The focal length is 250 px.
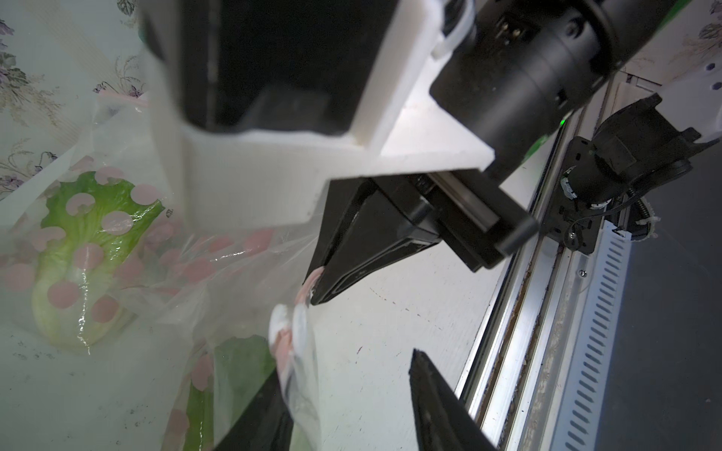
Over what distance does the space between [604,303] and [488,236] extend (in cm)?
39.1

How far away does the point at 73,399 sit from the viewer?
0.295 meters

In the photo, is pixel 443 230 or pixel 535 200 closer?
pixel 443 230

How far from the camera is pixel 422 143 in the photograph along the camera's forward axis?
2.63 inches

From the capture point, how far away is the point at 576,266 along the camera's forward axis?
0.359 metres

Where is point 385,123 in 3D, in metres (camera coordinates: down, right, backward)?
(-0.018, 0.006, -0.051)

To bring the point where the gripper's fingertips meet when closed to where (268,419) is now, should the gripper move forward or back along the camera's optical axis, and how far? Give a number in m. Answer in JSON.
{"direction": "back", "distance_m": 0.030}

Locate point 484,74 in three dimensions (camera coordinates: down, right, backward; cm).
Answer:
(-5.0, 4.7, -9.2)

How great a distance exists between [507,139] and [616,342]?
396mm

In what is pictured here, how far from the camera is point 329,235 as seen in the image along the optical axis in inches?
5.00

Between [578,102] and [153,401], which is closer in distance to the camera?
[578,102]

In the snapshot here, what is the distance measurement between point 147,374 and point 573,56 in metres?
0.454

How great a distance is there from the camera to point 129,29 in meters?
0.463

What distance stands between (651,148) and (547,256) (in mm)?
159

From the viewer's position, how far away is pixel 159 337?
0.321 metres

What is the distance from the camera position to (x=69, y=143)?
1.498ft

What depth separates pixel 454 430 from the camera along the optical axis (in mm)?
61

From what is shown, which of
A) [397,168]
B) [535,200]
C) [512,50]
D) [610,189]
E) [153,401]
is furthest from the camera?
[535,200]

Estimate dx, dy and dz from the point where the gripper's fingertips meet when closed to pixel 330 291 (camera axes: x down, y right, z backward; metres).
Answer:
(-0.015, -0.015, -0.043)

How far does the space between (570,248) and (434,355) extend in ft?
0.806

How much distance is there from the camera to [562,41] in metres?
0.087

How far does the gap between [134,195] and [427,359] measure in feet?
1.190

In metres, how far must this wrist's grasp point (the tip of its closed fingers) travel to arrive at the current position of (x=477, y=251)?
0.062

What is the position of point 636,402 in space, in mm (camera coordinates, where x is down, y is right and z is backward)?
(199, 329, -296)

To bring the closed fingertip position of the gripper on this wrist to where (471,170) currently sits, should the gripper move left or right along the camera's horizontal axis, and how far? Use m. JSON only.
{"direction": "right", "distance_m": 0.040}

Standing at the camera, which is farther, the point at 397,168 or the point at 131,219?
the point at 131,219

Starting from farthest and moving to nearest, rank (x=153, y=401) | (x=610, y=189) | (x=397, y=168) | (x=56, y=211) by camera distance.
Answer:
(x=610, y=189) → (x=153, y=401) → (x=56, y=211) → (x=397, y=168)
